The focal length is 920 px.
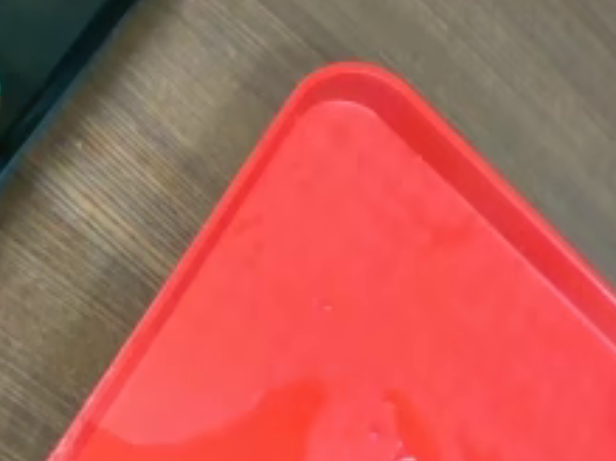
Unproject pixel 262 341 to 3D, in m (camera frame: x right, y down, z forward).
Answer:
(-0.020, 0.048, 0.392)

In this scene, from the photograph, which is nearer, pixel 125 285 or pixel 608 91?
pixel 125 285

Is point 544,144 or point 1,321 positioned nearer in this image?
point 1,321

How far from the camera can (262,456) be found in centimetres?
38.5

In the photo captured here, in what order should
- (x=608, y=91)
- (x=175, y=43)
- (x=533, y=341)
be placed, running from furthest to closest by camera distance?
(x=608, y=91) → (x=533, y=341) → (x=175, y=43)

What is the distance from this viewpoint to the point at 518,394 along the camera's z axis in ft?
1.528

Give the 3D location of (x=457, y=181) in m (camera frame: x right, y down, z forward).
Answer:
(0.070, -0.024, 0.459)

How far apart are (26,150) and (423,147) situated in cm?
19.3

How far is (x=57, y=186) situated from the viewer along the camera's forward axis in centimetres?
35.3

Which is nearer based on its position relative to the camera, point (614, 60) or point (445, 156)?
point (445, 156)

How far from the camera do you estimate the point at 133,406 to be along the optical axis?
0.356 m

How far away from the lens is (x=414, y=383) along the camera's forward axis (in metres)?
0.433

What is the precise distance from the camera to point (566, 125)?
515 mm

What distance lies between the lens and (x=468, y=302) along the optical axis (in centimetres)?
45.7

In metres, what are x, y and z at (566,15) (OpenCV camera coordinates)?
(0.140, -0.118, 0.528)

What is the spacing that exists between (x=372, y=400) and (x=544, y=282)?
0.123m

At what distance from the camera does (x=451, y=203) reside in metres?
0.459

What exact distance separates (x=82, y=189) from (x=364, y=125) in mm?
143

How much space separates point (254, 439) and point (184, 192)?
0.355 feet

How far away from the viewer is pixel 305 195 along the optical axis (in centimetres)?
41.4

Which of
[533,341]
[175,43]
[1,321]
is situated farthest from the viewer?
[533,341]

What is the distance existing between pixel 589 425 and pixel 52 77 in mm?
322

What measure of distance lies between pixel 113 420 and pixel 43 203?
89 mm
